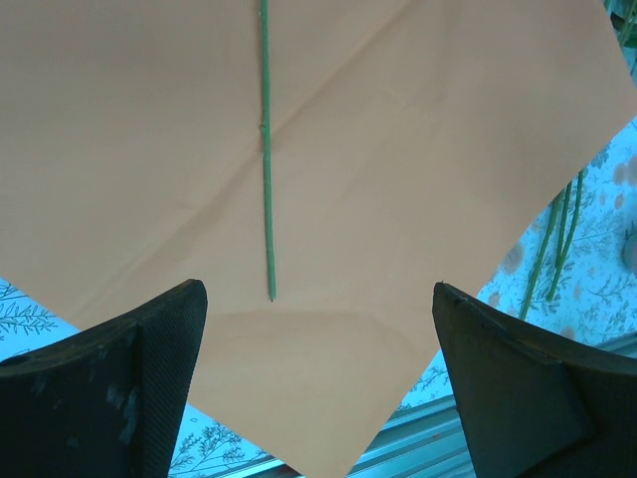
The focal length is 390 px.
Of the spot at <489, 361> and the spot at <301, 37>, the one sitting further away is the spot at <301, 37>.
Of the spot at <33, 107> and the spot at <408, 342>, the one sitting further away is the spot at <408, 342>.
Of the spot at <596, 330> and the spot at <137, 164>, the one sitting further away is the spot at <596, 330>.
The spot at <581, 337> lies at roughly 0.55 metres from the camera.
Taking depth into account, the spot at <596, 330> and the spot at <137, 164> are 0.64 metres apart.
A straight line from the spot at <489, 361> to the spot at <408, 342> would be 0.30 metres long.
